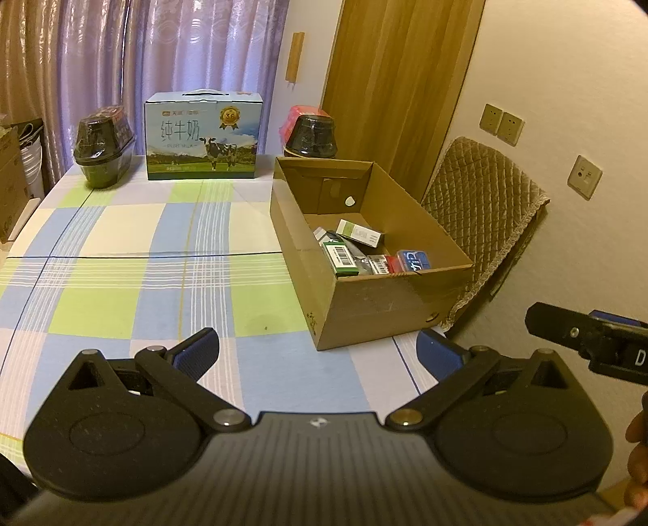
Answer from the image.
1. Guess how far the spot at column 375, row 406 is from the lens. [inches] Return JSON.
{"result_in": 13}
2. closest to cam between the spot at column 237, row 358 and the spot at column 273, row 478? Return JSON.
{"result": "spot at column 273, row 478"}
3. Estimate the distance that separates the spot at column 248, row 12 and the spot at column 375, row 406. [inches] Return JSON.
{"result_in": 66}
